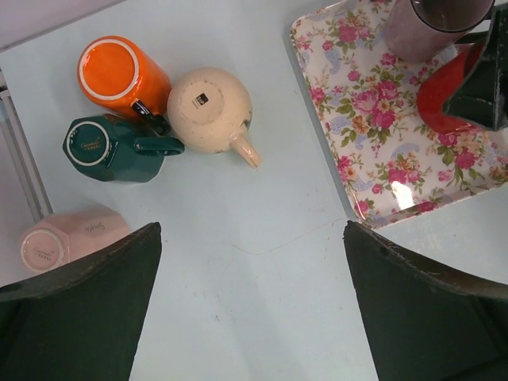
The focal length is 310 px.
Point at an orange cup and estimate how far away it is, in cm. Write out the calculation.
Position in the image: (117, 75)
Edges: (110, 108), (140, 49)
Apparent span = √((140 − 110)² + (108 − 49)²) = 66 px
Real span ≈ 7.5 cm
Depth = focal length × real span / apparent span = 310 × 7.5 / 66 = 35.2 cm
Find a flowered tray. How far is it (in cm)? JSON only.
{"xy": [401, 170], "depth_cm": 41.2}
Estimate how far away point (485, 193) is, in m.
0.407
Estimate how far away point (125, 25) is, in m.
0.430
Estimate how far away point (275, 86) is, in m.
0.421
